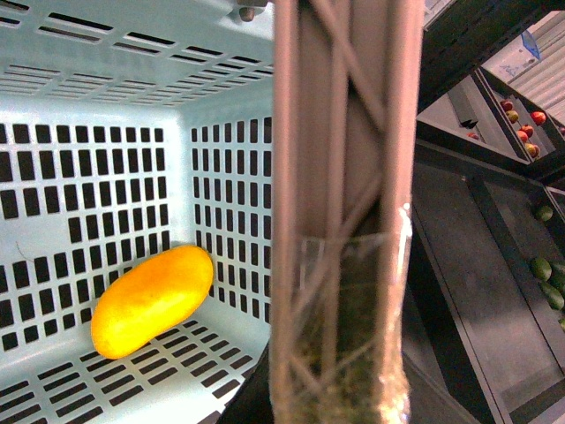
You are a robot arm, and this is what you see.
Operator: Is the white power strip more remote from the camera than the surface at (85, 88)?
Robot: I'd need a view that shows the white power strip, and this one doesn't.
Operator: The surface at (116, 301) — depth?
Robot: approx. 270 mm
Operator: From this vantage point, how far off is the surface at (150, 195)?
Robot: approx. 331 mm
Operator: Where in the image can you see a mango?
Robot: (152, 301)
